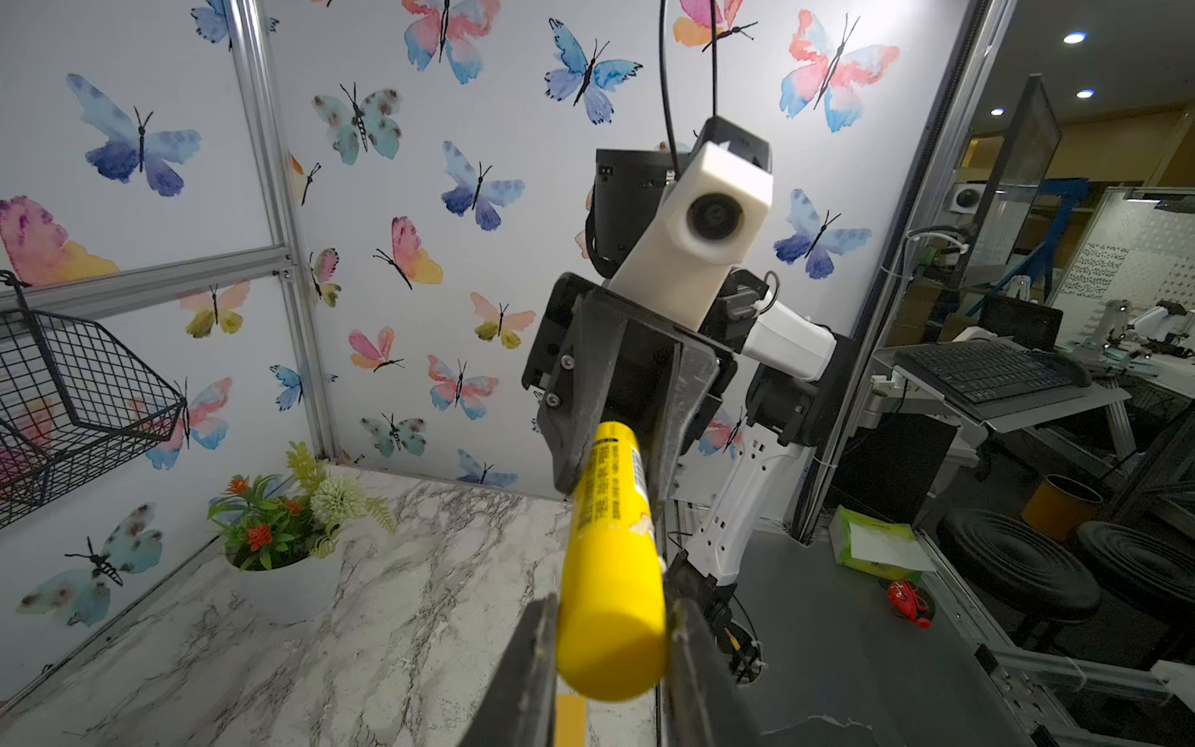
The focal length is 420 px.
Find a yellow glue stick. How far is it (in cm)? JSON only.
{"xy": [612, 631], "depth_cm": 8.3}
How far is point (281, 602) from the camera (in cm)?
54.8
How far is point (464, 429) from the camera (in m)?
0.92
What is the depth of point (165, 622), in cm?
55.2
